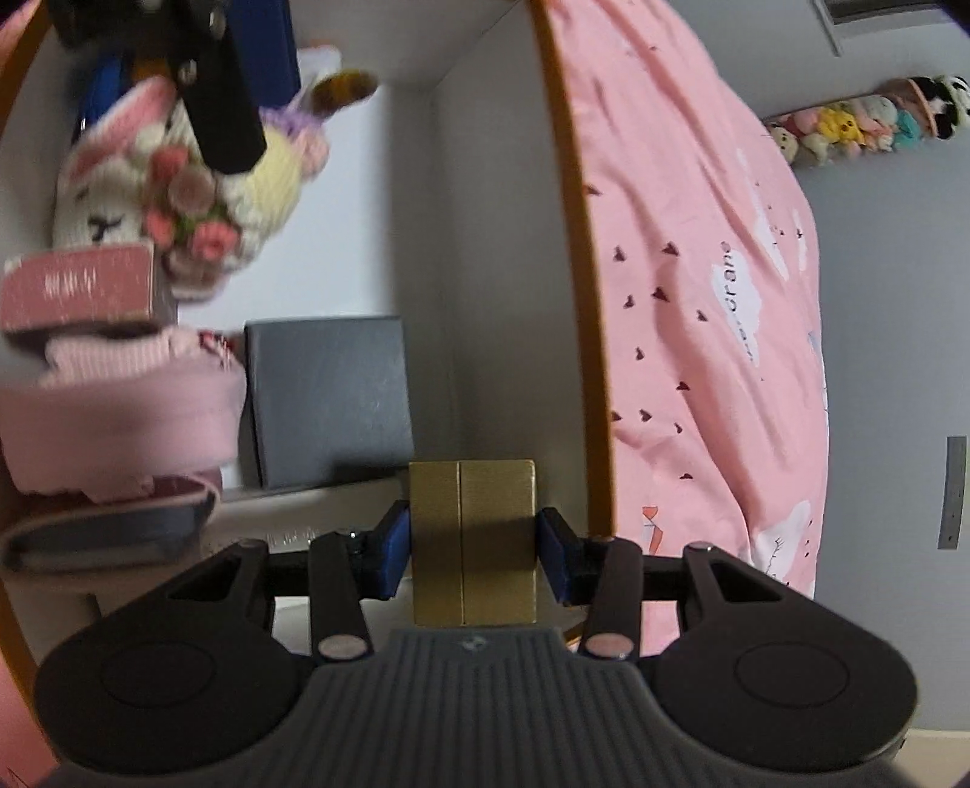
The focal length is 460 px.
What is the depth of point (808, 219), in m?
0.827
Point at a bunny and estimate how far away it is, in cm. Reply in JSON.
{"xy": [176, 200], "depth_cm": 11.8}
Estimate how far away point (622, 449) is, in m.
0.316
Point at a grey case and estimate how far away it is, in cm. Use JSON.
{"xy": [330, 399], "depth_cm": 19.3}
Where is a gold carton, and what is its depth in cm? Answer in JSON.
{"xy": [473, 539], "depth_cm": 13.8}
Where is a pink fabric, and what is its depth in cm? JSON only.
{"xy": [122, 417], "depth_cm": 8.1}
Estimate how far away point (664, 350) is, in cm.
36.3
